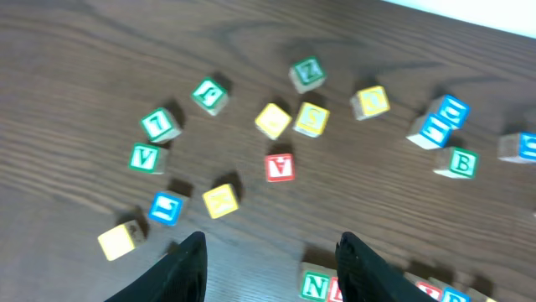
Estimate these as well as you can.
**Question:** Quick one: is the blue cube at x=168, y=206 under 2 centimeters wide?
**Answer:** no

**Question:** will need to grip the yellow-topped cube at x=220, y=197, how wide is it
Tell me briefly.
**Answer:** Looks like 3.2 centimeters.

